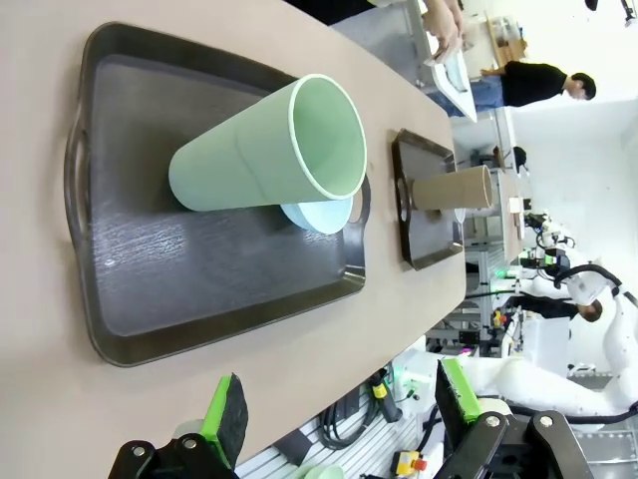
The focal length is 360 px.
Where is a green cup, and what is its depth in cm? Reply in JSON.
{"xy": [268, 150], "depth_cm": 21.5}
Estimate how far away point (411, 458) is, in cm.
94.9
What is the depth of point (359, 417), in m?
0.818
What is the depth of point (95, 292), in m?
0.243
